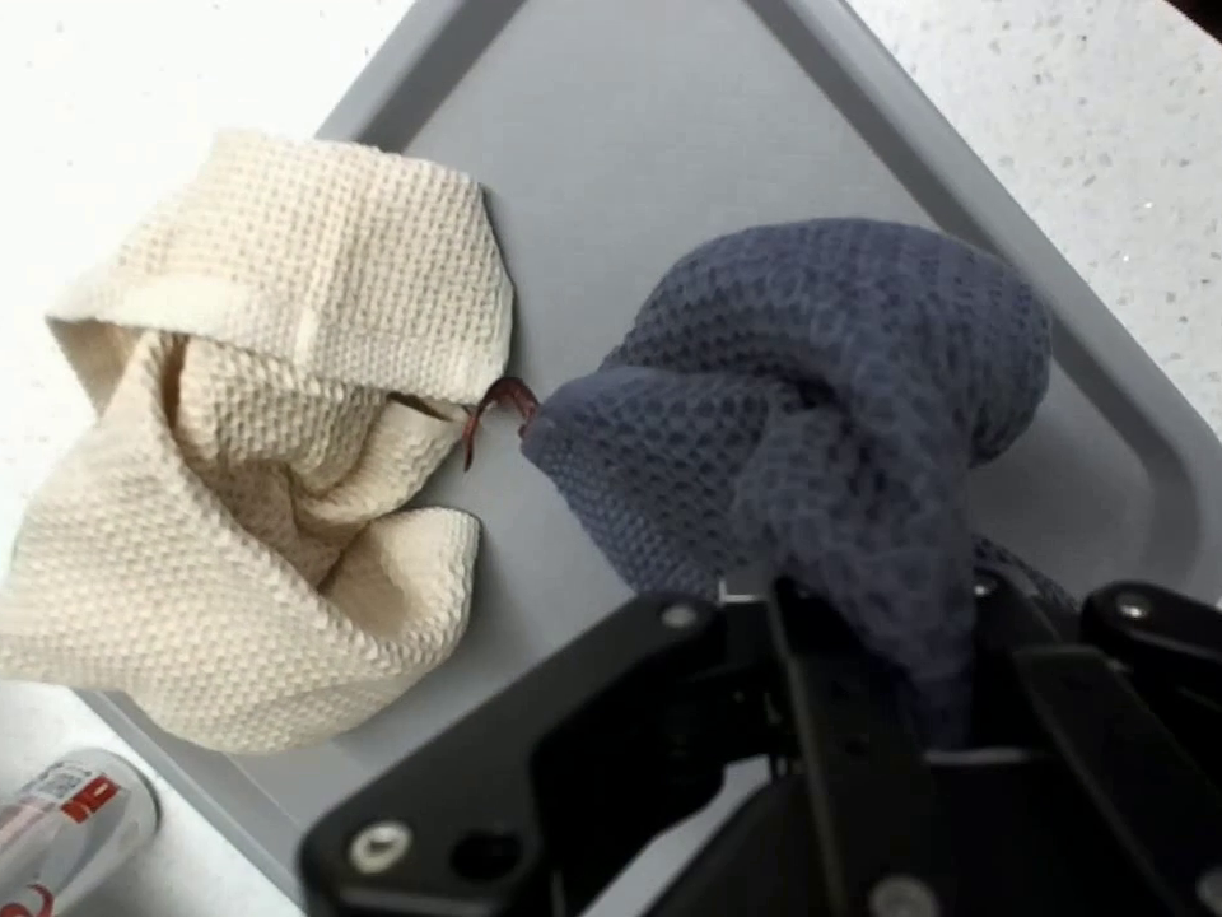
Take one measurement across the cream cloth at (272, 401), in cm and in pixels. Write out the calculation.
Real size ≈ 21.0 cm
Edges: (200, 745), (327, 142)
Size in the image = √((327 - 200)² + (745 - 142)²) = 616 px
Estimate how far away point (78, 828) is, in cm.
40.6
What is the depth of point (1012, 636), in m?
0.113
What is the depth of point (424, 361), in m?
0.300
